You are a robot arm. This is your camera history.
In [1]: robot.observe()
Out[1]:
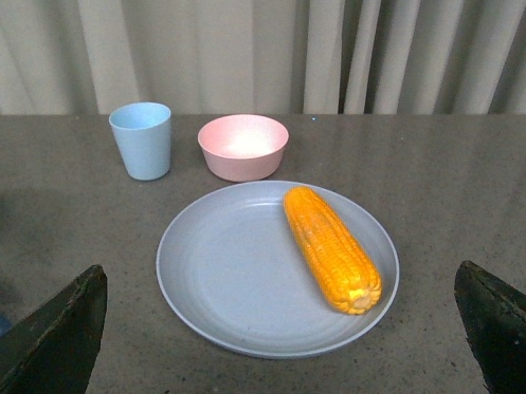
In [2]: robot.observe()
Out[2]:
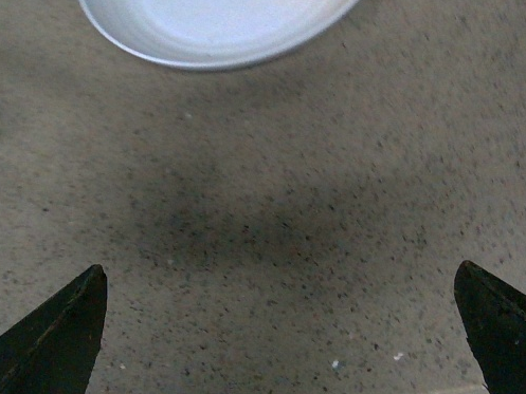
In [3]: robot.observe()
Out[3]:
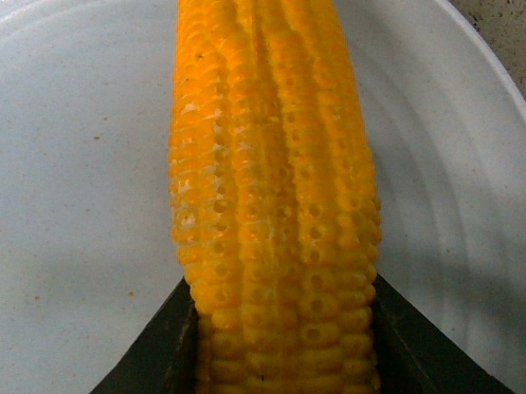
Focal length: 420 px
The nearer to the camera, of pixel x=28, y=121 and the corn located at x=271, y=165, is the corn located at x=271, y=165.
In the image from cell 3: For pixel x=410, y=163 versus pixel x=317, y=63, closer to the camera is pixel x=317, y=63.
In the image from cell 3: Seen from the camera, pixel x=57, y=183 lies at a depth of 0.126 metres.
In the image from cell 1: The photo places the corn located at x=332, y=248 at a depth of 0.377 metres.
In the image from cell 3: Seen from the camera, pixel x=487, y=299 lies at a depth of 0.114 metres.
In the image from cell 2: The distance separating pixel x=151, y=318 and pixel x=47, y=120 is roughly 0.160 metres.
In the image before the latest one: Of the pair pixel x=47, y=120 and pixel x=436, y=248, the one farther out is pixel x=47, y=120.
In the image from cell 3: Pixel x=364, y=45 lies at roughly 0.123 metres from the camera.
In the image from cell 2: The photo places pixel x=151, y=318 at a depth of 0.240 metres.
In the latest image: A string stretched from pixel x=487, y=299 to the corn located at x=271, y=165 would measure 0.075 metres.
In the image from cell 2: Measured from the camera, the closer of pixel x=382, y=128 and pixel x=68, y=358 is pixel x=68, y=358.
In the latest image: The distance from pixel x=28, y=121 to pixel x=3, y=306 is 0.057 metres.
